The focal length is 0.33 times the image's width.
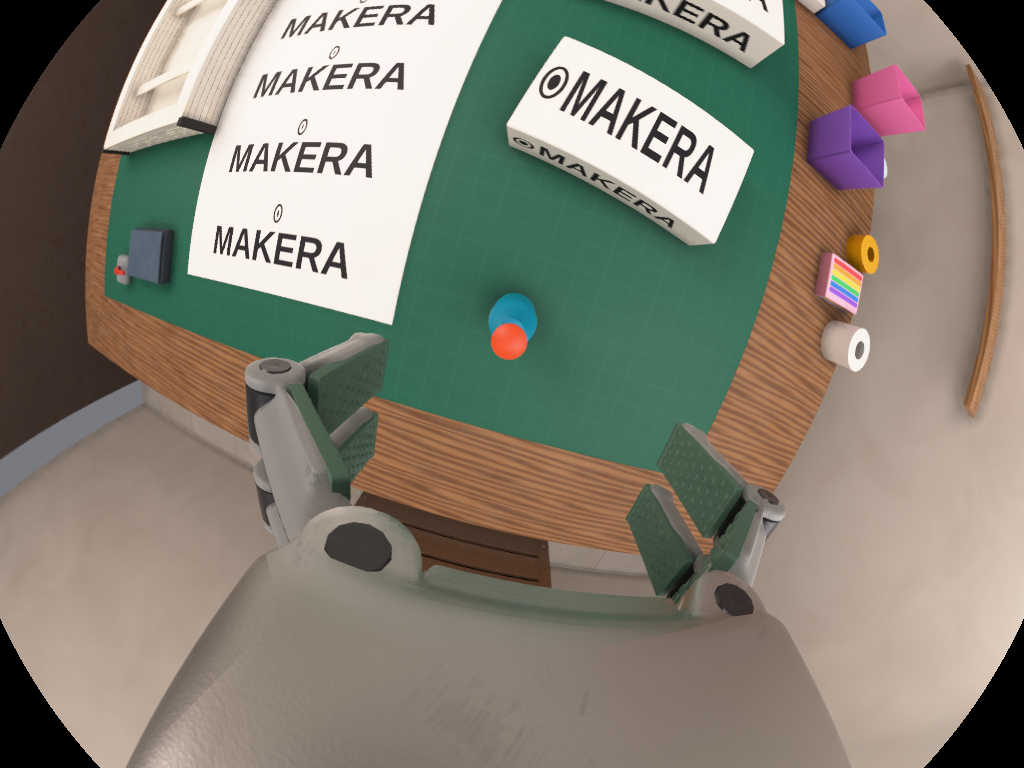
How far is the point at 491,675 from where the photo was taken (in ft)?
0.075

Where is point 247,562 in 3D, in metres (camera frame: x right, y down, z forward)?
(-1.202, 0.811, 1.060)

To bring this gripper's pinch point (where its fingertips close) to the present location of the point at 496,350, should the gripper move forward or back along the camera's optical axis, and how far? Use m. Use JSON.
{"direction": "forward", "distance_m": 0.212}

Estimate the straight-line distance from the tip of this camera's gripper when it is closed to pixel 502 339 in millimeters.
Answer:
215

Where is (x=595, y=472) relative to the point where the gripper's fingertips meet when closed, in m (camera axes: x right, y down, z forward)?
(0.164, 0.156, 0.527)

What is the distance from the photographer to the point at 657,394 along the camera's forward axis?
1.941 ft

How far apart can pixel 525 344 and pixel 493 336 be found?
0.033 metres

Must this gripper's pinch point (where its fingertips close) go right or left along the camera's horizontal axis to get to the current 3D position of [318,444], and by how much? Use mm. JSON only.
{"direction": "left", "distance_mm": 37}

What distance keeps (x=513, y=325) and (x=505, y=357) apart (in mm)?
34

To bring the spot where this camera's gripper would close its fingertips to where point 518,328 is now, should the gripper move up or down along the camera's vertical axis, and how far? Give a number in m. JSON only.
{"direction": "up", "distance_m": 0.077}

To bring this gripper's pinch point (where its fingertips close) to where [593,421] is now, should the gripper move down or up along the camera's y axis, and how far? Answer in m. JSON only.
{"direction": "down", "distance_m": 0.047}

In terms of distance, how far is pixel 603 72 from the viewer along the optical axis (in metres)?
0.335

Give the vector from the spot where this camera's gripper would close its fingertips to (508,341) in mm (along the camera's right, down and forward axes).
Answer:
(-7, -64, 205)

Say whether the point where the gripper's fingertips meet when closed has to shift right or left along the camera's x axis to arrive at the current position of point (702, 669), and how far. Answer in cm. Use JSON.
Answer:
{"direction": "right", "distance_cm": 1.8}

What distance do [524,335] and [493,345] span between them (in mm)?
33

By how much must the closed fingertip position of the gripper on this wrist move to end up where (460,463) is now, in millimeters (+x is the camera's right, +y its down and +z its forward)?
(-106, 136, 528)

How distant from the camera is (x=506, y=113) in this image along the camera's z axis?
0.437 meters

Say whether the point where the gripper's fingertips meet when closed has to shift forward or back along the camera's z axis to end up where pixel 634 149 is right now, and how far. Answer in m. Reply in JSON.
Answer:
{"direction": "forward", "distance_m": 0.250}

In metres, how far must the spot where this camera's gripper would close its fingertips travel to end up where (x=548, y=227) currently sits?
0.468

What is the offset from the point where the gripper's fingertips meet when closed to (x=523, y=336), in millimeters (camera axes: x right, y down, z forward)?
(8, -69, 207)
